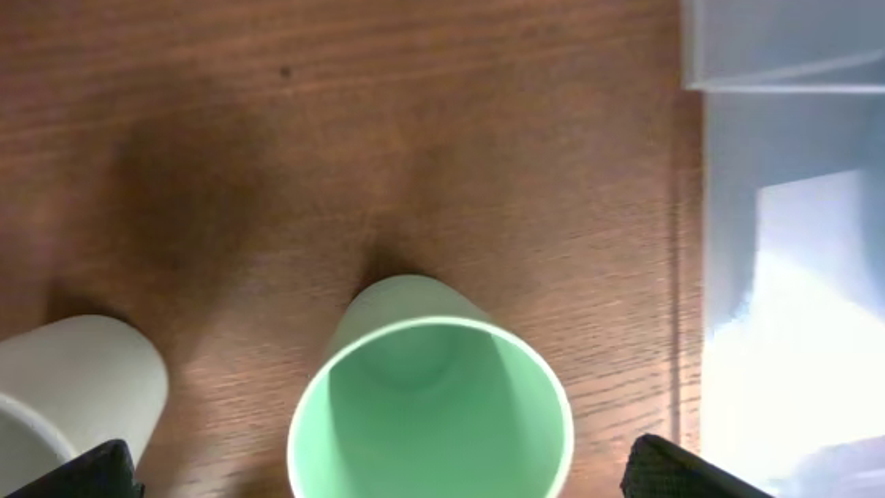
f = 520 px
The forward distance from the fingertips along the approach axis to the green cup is 8 centimetres.
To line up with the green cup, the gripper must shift right.
